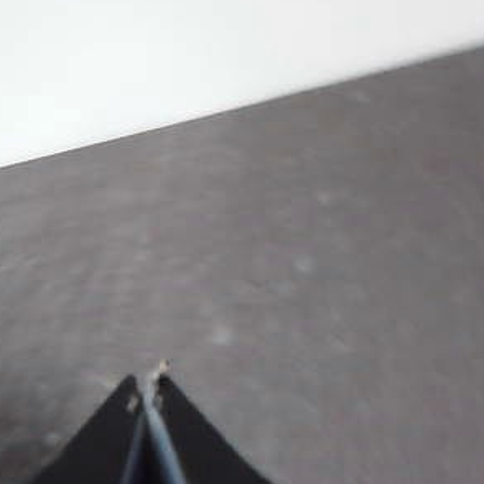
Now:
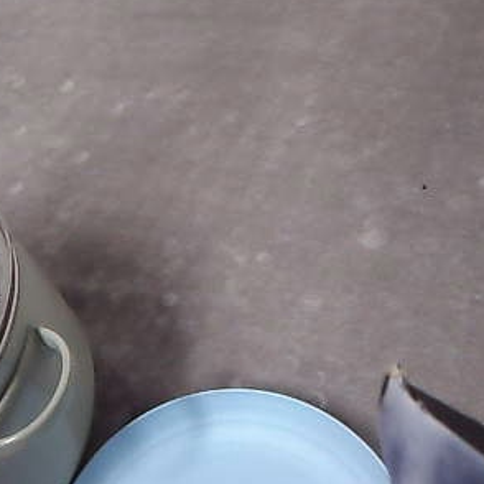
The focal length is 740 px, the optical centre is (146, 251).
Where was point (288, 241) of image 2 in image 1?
[150, 357]
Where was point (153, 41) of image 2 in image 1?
out of view
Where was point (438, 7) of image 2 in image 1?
[232, 147]
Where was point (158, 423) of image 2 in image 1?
out of view
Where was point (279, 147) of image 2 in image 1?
[125, 282]
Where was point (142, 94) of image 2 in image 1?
out of view
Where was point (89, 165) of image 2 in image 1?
out of view
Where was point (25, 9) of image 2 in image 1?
out of view
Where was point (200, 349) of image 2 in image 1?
hidden
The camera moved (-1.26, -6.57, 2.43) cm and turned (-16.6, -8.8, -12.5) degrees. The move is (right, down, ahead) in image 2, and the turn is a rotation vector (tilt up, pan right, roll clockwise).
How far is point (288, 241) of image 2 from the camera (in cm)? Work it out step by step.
Same point in image 1: (150, 357)
Lens distortion: small
With the camera's turn undone = (150, 357) rotated by (16.6, 8.8, 12.5) degrees = (265, 153)
Disparity in y = 153 − 241 = -88 px
Pixels from centre = 153 − 251 = -98 px
Depth = (focal length × move down − pixels from centre × move ahead) / disparity = (740 × (-6.57) − (-98) × 2.43) / (-88) = (-4861.8 − (-238.14)) / (-88) = -4623.66 / (-88) = 52.5 cm
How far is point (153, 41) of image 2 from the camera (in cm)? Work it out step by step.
Same point in image 1: out of view, so can't triangulate
Estimated depth ≈ 74.6 cm
